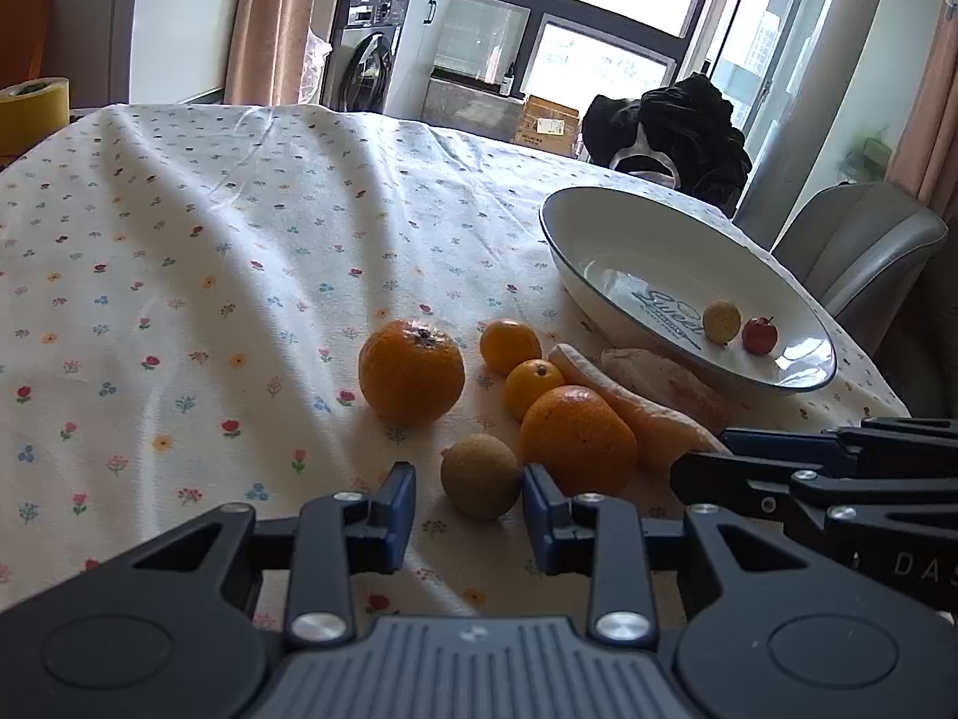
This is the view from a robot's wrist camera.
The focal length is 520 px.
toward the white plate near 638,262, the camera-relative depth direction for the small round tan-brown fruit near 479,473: farther
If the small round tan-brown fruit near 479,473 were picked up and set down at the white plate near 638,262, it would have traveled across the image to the right.
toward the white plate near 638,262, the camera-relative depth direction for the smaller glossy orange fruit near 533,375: farther
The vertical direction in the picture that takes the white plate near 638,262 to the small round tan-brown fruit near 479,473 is down.
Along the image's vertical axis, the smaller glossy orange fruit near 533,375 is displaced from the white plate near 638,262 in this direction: down.
